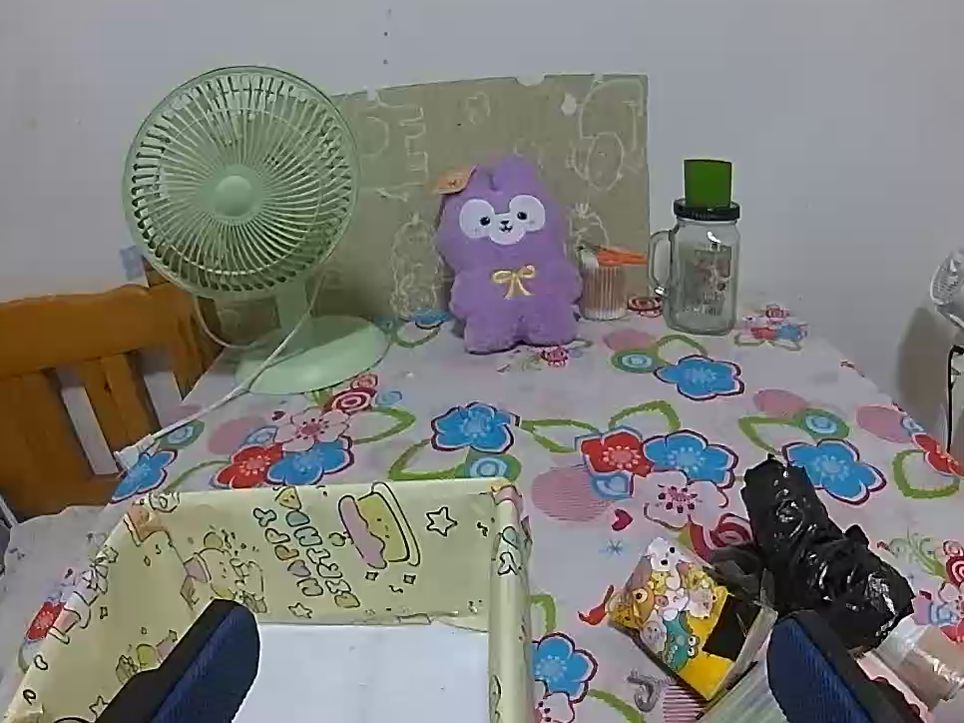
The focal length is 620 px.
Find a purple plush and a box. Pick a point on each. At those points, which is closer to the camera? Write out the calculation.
Purple plush: pixel (500, 230), depth ≈ 60.9 cm
Box: pixel (428, 554), depth ≈ 28.0 cm
Compare the depths: 28.0 < 60.9
Answer: box
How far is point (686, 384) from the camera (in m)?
0.54
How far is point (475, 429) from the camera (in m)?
0.50
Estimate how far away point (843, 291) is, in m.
0.77
